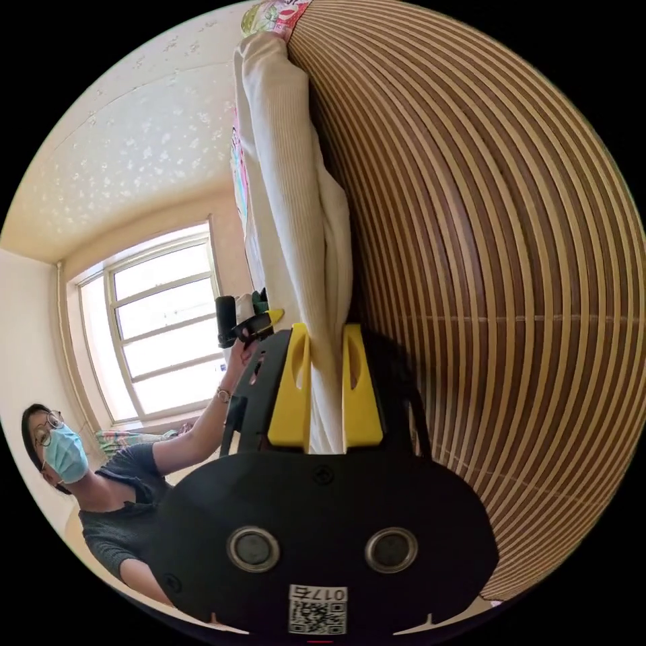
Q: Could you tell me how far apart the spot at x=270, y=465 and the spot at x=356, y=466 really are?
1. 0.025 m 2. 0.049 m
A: 1
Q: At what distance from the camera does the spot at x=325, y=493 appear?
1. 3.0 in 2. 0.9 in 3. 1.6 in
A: 3
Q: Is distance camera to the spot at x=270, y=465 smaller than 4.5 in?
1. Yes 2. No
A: 1
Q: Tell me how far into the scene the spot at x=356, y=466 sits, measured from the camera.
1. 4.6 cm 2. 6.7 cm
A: 1
